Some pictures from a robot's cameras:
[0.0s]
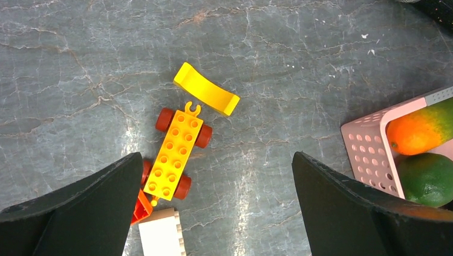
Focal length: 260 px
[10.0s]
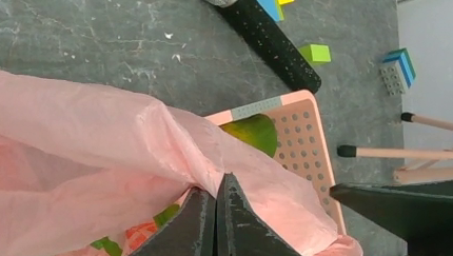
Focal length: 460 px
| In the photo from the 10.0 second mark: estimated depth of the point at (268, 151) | 494 mm. |
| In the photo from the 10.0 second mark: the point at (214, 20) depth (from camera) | 543 mm. |
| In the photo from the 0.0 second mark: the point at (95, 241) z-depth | 91 mm. |
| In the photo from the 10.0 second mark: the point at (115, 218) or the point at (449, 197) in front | The point at (115, 218). |
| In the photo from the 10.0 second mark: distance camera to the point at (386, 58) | 885 mm. |
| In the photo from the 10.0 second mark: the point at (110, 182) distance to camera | 154 mm. |
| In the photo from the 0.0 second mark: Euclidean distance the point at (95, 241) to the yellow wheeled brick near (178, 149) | 194 mm. |
